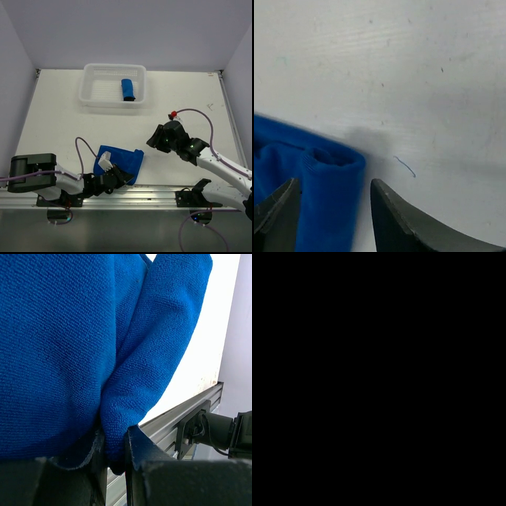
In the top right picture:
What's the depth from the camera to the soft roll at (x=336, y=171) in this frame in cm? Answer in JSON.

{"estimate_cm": 21.8}

